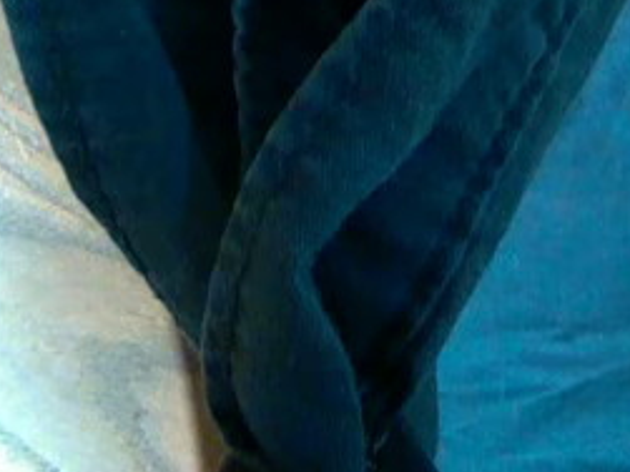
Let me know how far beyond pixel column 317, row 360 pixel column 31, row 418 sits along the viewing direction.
By about 161 mm.
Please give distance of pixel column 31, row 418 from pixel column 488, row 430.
Just about 162 mm.
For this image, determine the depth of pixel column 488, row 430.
The camera is 311 mm from pixel column 488, row 430.
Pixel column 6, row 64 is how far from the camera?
About 229 mm from the camera.
